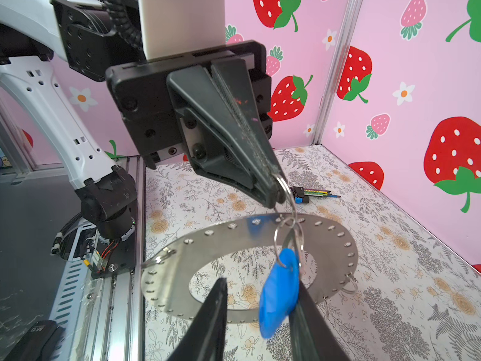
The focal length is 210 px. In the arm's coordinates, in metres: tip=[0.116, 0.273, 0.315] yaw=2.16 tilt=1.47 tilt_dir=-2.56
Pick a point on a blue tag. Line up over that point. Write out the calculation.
Blue tag: at (278, 298)
Going straight down, the gripper lands at: (255, 289)
Error right in the picture ≈ 0.008 m
Error up in the picture ≈ -0.010 m
Picture right, in the arm's axes = (cos(yaw), sin(yaw)) = (cos(2.16), sin(2.16)) = (-0.556, 0.831)
Picture up, in the arm's axes = (-sin(yaw), cos(yaw)) = (-0.831, -0.556)
Move = error right × picture right + error up × picture up = 0.008 × (-0.556, 0.831) + (-0.010) × (-0.831, -0.556) = (0.004, 0.012) m
Target = tip + move = (0.116, 0.273) + (0.004, 0.012) = (0.120, 0.285) m
Length of the move = √(0.004² + 0.012²) = 0.013 m
Lined up already (within 0.02 m)? 0.013 < 0.02, so yes
